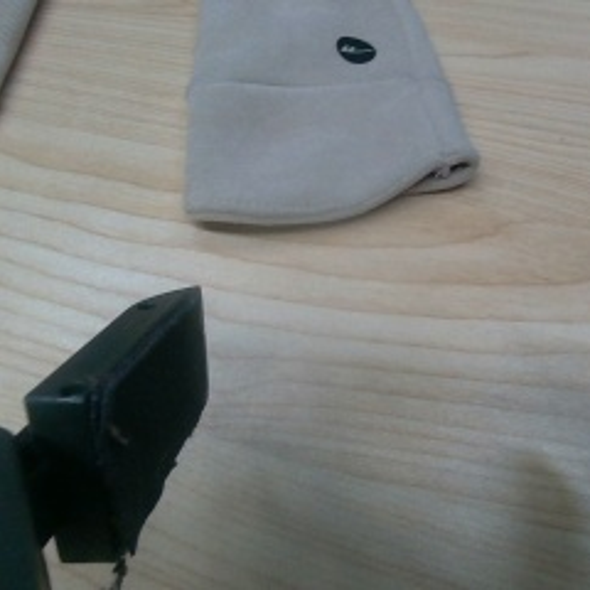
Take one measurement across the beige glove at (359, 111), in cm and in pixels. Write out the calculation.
Physical size ≈ 8.5 cm
Endpoints: (190, 111), (456, 111)
Size in pixels = 456 - 190 = 266 px
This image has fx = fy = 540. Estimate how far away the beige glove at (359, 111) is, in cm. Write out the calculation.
Depth = focal length · physical size / size in pixels = 540 · 8.5 / 266 = 17.3 cm
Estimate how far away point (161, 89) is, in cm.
19.3
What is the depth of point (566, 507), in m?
0.11
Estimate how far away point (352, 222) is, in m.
0.15
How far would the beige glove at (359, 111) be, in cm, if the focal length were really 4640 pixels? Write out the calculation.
Depth = focal length · physical size / size in pixels = 4640 · 8.5 / 266 = 148.3 cm
